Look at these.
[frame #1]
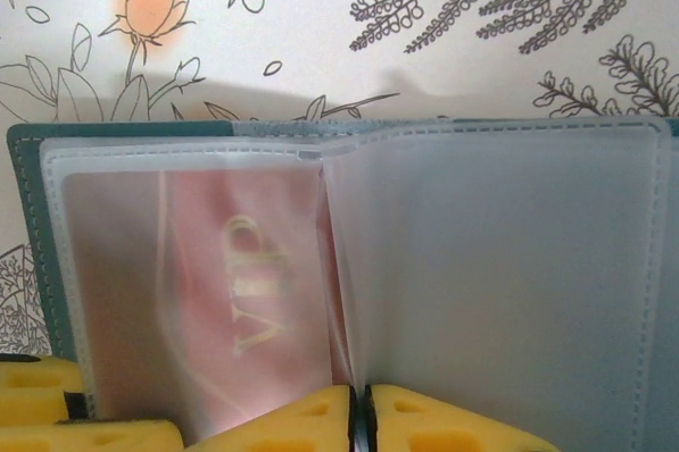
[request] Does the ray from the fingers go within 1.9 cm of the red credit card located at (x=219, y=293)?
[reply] nope
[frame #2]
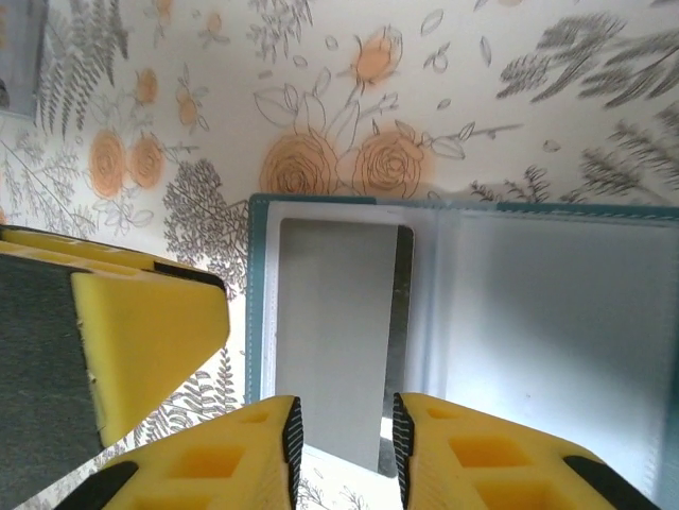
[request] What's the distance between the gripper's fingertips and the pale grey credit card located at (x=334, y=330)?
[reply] The pale grey credit card located at (x=334, y=330) is 6.3 cm away.
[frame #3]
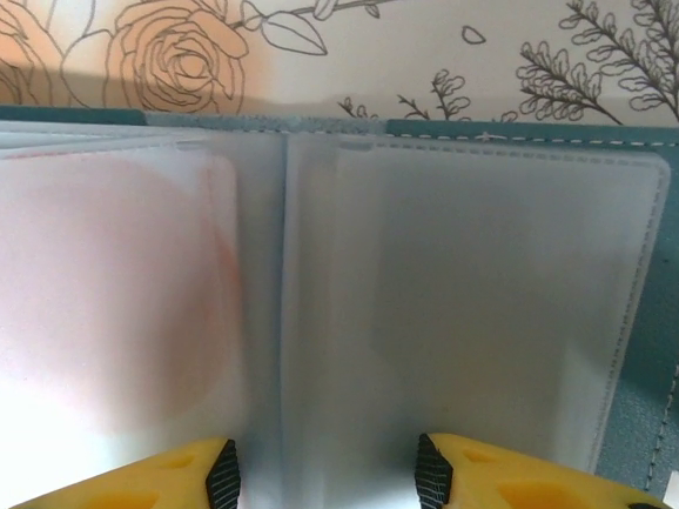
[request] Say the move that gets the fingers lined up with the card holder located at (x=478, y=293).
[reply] Shift 2.8 cm right and 3.4 cm up.
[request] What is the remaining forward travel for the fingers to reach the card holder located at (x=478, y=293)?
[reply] The card holder located at (x=478, y=293): 0.7 cm.
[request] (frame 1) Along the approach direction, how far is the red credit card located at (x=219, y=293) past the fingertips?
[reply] 0.8 cm along the approach axis.
